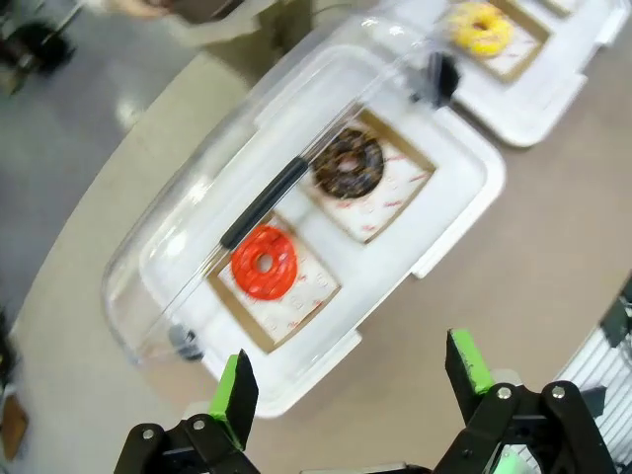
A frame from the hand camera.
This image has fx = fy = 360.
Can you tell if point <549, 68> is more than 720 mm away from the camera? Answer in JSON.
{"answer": false}
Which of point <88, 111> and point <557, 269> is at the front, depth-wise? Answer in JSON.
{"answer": "point <557, 269>"}
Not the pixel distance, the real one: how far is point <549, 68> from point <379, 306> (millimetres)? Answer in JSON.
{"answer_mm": 430}
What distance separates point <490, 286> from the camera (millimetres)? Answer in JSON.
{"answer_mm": 413}
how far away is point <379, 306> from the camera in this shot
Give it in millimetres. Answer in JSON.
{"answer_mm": 439}
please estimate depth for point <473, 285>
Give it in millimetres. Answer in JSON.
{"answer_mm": 418}
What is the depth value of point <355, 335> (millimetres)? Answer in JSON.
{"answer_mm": 417}
